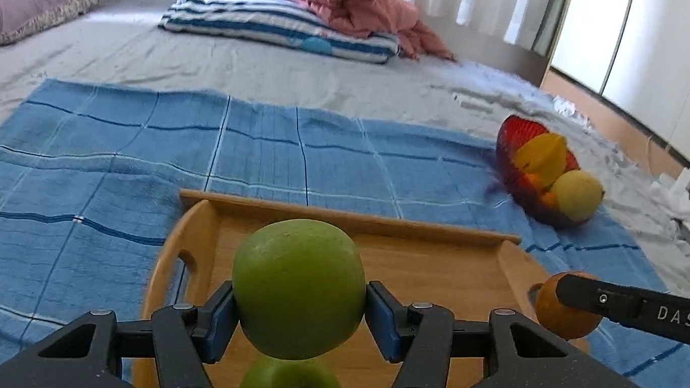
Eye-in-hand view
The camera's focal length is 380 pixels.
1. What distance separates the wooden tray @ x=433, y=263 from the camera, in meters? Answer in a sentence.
The camera sees the wooden tray @ x=433, y=263 at a depth of 0.345 m.
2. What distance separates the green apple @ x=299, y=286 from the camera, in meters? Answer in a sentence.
The camera sees the green apple @ x=299, y=286 at a depth of 0.121 m.
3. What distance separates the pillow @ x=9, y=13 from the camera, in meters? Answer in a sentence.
The camera sees the pillow @ x=9, y=13 at a depth of 0.730 m.
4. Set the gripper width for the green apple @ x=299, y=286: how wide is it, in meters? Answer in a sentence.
The green apple @ x=299, y=286 is roughly 0.046 m across.
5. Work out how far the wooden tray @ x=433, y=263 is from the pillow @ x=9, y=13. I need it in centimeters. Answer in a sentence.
Measured in 3D, the distance from the wooden tray @ x=433, y=263 to the pillow @ x=9, y=13 is 120.0 cm.
